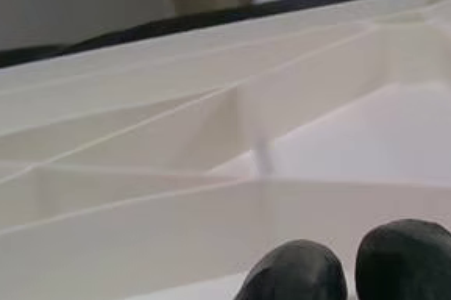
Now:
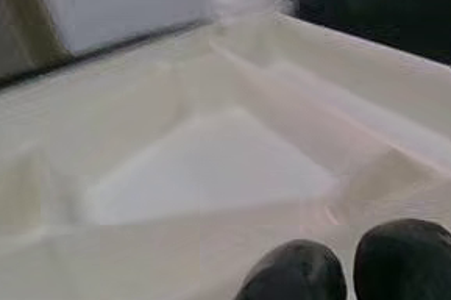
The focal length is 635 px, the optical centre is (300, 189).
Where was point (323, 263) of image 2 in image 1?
on the gripper
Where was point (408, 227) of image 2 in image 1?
on the gripper
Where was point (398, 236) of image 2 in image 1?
on the gripper
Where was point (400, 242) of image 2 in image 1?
on the gripper
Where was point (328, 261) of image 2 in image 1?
on the gripper
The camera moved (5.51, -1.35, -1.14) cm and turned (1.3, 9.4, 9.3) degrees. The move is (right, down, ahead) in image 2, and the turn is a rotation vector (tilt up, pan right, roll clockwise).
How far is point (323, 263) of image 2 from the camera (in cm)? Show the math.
Same point in image 1: it moves with the camera, so can't triangulate
Depth by eye: about 8.8 cm
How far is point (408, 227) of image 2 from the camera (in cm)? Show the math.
Same point in image 1: it moves with the camera, so can't triangulate
Depth by eye: about 9.6 cm
